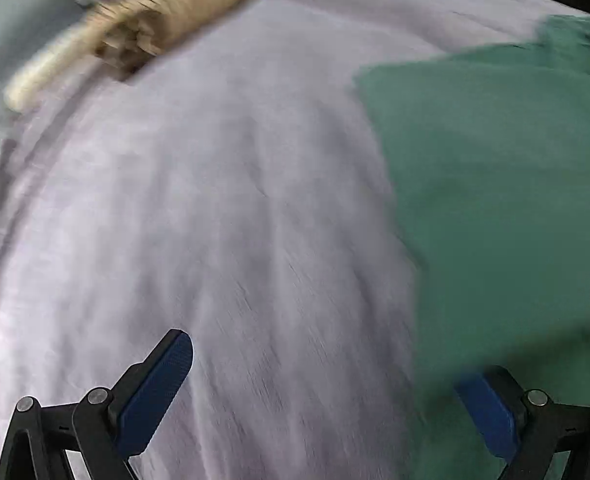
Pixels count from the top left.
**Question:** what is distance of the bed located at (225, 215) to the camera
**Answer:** 8.4 in.

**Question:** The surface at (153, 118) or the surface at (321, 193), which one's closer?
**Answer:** The surface at (321, 193).

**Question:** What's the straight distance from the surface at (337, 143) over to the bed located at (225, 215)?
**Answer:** 3.8 in.

